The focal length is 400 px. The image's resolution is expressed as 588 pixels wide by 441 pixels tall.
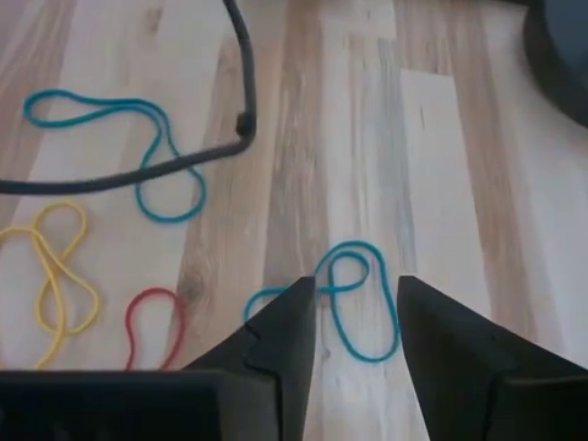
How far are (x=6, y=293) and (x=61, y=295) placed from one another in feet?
0.081

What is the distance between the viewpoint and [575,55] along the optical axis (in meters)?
0.279

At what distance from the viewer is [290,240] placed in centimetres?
22.5

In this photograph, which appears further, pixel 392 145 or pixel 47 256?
pixel 392 145

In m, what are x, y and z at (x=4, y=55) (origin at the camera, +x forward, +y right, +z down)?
(0.256, -0.178, -0.102)

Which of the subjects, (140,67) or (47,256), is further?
(140,67)

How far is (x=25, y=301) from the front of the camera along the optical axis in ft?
0.645

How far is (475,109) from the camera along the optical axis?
0.286 meters

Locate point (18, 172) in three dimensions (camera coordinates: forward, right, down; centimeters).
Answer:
(22.5, -14.9, -2.6)

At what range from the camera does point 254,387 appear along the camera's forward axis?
4.6cm

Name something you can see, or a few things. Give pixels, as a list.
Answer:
- black cable (172,165)
- red band (153,325)
- blue band (358,300)

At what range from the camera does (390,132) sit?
10.51 inches

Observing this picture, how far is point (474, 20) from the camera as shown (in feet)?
1.084

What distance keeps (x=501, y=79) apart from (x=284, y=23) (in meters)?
0.175

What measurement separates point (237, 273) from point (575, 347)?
197mm

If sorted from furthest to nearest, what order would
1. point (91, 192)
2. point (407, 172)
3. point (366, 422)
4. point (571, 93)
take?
point (571, 93) → point (407, 172) → point (91, 192) → point (366, 422)

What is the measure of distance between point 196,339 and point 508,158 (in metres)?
0.235

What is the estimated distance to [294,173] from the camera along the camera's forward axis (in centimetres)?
24.4
